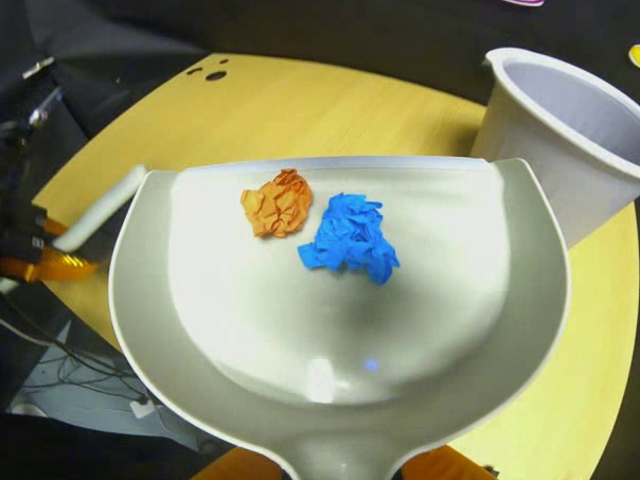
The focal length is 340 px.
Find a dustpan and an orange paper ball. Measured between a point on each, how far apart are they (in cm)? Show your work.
Dustpan: at (339, 308), depth ~ 15.3 cm
Orange paper ball: at (278, 202), depth ~ 16.1 cm
Offset in the image plane ~ 6.5 cm
Depth offset = 16.1 - 15.3 = 0.8 cm
Distance = sqrt(offset in the image plane**2 + depth offset**2) = sqrt(6.5**2 + 0.8**2) = 6.5 cm
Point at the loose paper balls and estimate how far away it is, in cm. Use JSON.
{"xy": [350, 236], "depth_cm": 15.7}
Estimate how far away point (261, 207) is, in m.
0.160
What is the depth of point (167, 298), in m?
0.148
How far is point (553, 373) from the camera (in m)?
0.215
